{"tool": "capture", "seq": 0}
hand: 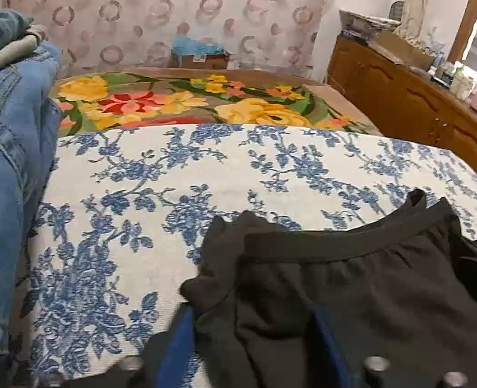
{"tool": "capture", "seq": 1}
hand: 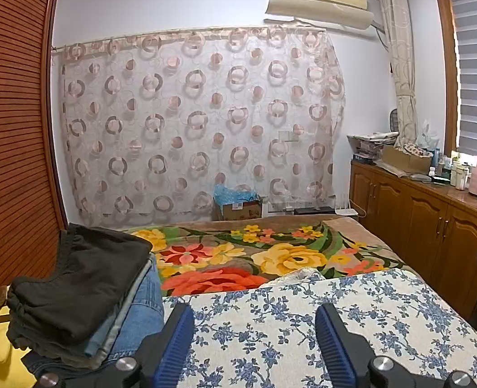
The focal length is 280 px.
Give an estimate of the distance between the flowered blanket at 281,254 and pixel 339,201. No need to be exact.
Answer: 139 centimetres
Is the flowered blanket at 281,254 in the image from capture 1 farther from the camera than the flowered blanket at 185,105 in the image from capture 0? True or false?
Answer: True
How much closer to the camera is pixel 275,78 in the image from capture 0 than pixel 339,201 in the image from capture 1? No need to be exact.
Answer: 112 centimetres
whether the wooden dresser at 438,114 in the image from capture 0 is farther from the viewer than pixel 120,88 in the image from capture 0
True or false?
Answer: True
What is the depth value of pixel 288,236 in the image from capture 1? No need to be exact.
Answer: 138 centimetres
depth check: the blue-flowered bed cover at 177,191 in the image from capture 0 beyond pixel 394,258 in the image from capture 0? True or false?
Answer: True
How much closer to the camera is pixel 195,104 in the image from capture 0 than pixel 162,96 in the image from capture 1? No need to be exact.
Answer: 104 centimetres
